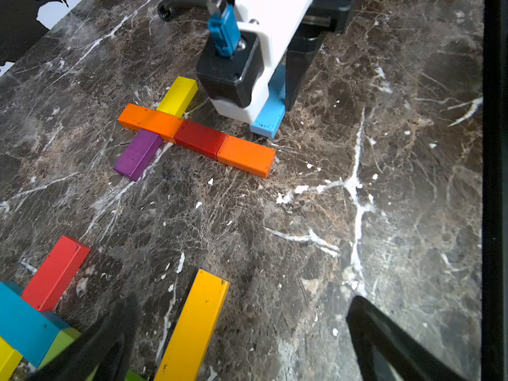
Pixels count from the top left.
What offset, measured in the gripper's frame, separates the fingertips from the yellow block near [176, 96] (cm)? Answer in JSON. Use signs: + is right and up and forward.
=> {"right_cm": -8.3, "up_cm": 5.8, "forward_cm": 24.2}
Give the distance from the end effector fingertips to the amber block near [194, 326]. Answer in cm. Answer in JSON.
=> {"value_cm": 10.6}
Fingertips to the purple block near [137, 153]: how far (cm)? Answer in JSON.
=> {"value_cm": 21.8}
